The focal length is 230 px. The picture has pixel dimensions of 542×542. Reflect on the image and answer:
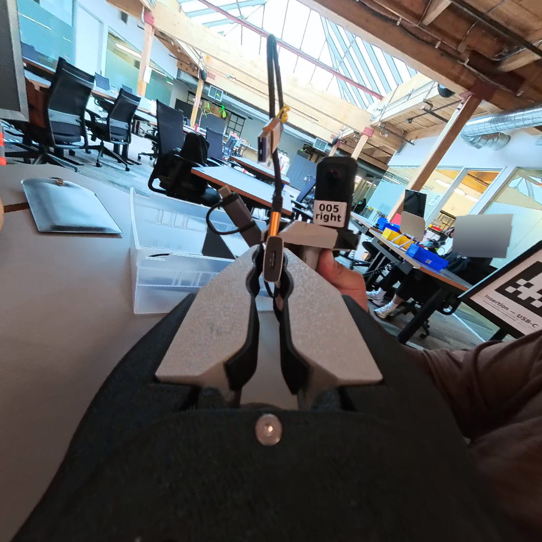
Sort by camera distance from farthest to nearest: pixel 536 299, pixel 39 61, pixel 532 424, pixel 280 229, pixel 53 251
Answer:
pixel 39 61
pixel 536 299
pixel 53 251
pixel 532 424
pixel 280 229

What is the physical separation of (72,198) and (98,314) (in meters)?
0.328

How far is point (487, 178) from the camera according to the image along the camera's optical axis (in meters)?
4.378

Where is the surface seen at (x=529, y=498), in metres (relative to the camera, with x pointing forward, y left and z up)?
(0.221, -0.251, -0.221)

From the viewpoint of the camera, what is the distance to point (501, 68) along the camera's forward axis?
3.062 metres

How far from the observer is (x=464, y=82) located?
3282 millimetres

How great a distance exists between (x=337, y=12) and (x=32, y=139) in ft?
12.774

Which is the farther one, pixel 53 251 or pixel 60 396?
pixel 53 251

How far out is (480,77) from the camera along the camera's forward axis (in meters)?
3.182

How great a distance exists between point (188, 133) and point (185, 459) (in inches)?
84.24

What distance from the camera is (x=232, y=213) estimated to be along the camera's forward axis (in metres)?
0.175

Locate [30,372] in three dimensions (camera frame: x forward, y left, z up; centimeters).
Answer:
(19.7, 20.8, -8.8)

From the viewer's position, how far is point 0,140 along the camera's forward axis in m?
1.223

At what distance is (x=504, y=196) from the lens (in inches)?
153.24

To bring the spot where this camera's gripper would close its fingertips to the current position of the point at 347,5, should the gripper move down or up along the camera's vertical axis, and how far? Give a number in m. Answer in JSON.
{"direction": "up", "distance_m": 3.496}

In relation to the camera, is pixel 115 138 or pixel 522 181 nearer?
pixel 115 138

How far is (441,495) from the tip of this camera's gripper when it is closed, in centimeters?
12.8

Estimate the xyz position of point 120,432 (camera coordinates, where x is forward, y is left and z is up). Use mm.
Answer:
(53, 35, -37)

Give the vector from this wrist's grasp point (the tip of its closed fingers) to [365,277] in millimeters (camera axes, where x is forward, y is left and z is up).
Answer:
(2986, -1312, -98)

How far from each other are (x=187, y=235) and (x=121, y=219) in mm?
161

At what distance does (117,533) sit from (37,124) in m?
2.899

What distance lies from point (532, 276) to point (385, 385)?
1.049 m

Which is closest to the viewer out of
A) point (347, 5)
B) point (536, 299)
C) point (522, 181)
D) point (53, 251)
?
point (53, 251)

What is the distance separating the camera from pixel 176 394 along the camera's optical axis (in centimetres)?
6.0

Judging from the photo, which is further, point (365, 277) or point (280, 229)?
point (365, 277)

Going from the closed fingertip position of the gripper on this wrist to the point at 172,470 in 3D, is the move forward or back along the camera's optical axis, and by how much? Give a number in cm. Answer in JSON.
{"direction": "back", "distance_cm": 10.9}

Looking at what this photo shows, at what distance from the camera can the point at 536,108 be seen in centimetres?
278.4
